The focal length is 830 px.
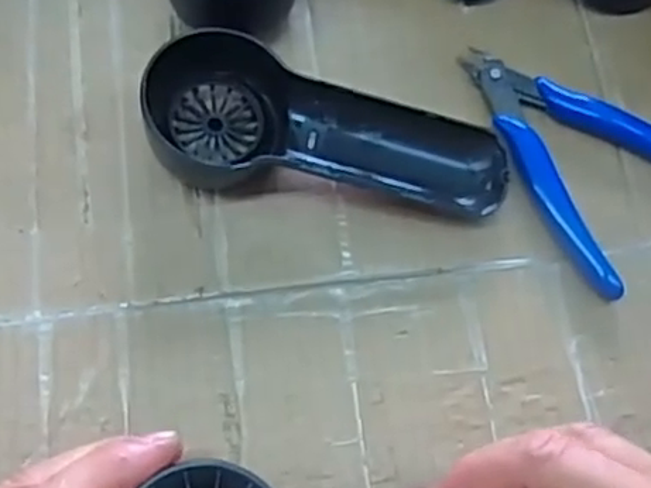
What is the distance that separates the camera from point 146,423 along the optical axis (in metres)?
0.319

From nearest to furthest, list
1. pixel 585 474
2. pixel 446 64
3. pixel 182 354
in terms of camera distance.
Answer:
pixel 585 474, pixel 182 354, pixel 446 64

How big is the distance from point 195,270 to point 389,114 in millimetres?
105

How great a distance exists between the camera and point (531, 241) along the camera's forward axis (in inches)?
13.89

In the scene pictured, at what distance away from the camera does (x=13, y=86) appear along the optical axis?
1.208ft

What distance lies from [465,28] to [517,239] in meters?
0.105

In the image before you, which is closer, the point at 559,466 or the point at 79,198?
the point at 559,466

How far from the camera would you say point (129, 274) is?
34.3cm

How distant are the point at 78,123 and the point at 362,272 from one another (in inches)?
5.55

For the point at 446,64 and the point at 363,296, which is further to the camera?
the point at 446,64

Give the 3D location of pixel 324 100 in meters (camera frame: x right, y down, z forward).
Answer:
(-0.001, -0.061, 0.353)

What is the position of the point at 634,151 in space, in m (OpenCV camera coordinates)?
(0.136, -0.041, 0.368)

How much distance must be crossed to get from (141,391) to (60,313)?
0.155 feet

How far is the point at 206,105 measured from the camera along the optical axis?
357 mm

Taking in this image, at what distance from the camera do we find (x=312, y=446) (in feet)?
1.051

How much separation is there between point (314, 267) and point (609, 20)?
0.611ft

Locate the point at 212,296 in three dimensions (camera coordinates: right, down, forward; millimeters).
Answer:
(-46, 22, 342)

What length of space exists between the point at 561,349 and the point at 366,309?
80 mm

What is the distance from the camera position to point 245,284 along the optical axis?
0.343 metres

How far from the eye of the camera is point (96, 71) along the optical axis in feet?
1.228

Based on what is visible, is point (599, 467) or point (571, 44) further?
point (571, 44)

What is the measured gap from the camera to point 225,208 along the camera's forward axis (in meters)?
0.354

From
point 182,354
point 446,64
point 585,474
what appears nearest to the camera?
point 585,474
